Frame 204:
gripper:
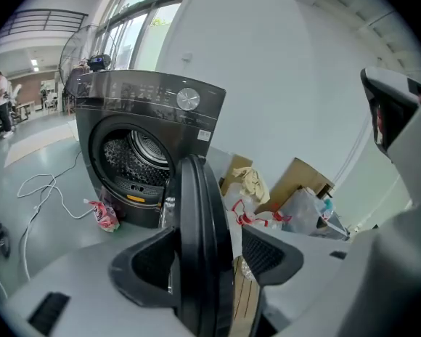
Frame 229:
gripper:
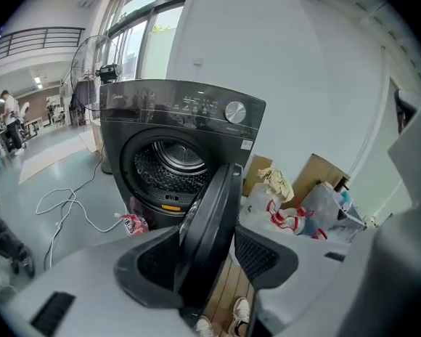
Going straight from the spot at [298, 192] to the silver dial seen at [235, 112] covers 1.260 metres.
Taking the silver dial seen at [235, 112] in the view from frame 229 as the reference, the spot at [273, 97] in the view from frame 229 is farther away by 0.500 metres.
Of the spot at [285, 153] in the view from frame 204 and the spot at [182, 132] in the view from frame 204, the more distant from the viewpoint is the spot at [285, 153] in the view from frame 204.
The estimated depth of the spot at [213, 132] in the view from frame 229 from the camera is 0.342 metres.
